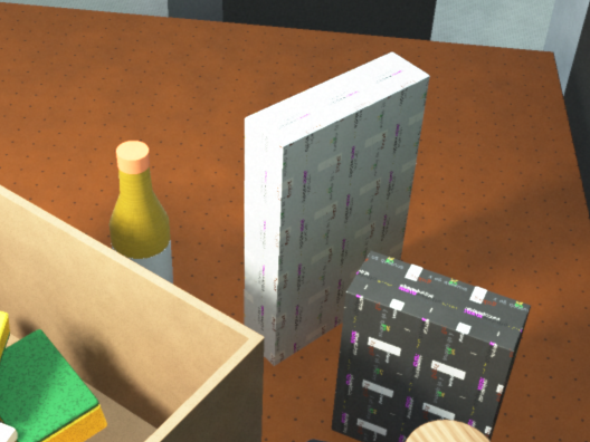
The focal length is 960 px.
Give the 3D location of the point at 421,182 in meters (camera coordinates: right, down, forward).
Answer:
(0.169, -0.052, 1.273)

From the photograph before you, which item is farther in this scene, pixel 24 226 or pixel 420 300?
pixel 24 226

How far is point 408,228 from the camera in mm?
1205

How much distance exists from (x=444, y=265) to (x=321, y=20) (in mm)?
1405

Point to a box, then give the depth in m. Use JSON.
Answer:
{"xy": [326, 195], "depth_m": 0.920}

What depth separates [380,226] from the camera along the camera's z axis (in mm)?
1020

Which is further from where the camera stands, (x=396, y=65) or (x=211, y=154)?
(x=211, y=154)

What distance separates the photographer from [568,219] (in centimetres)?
123.0

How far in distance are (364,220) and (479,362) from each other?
0.754 feet

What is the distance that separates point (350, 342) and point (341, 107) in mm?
215

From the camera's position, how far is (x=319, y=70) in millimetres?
1461

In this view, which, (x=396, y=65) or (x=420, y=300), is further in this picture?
(x=396, y=65)

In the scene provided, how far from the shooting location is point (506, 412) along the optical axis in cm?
99.7

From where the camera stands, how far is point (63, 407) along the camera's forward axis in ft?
2.771

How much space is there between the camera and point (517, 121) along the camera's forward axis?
1387 millimetres

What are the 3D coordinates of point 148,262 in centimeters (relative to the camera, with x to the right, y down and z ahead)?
(-14.9, 4.3, 99.0)

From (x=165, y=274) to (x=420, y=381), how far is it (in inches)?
12.02

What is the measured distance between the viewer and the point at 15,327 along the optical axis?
3.397ft
